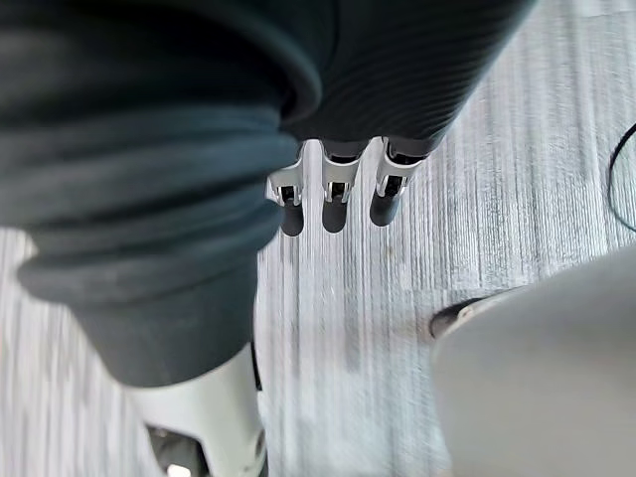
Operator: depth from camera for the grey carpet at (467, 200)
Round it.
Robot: 52 centimeters.
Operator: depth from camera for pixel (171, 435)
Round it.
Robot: 6 centimeters.
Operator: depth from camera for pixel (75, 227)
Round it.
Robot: 5 centimeters.
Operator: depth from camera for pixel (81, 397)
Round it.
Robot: 78 centimeters.
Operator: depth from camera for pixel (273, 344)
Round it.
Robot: 61 centimeters.
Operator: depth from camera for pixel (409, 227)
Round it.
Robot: 54 centimeters.
